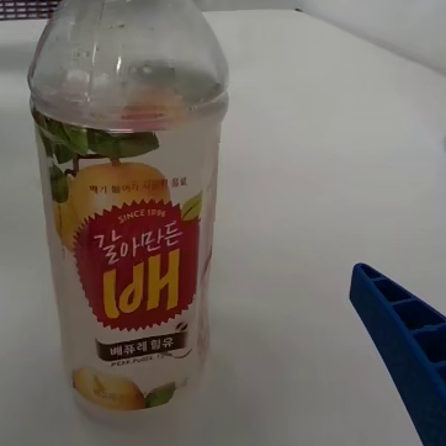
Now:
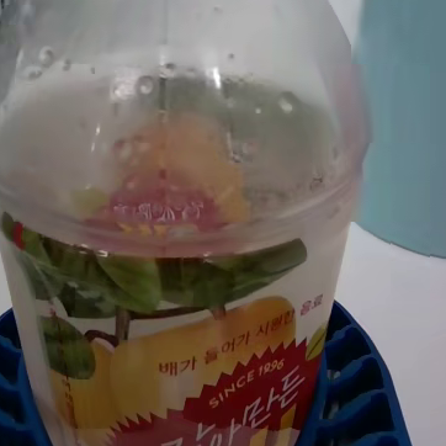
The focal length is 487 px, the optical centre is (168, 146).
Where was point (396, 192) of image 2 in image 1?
out of view
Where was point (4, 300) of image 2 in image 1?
hidden
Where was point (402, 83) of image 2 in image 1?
out of view
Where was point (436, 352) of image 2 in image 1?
out of view
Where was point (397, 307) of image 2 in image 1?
out of view
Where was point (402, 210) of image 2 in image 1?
out of view
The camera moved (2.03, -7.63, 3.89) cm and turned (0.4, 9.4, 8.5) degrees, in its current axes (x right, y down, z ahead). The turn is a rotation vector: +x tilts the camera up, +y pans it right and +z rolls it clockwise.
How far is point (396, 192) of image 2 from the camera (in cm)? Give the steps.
Same point in image 1: out of view, so can't triangulate
Estimated depth ≈ 36.1 cm
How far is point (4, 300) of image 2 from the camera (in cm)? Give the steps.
Same point in image 1: hidden, so can't triangulate
Estimated depth ≈ 33.8 cm
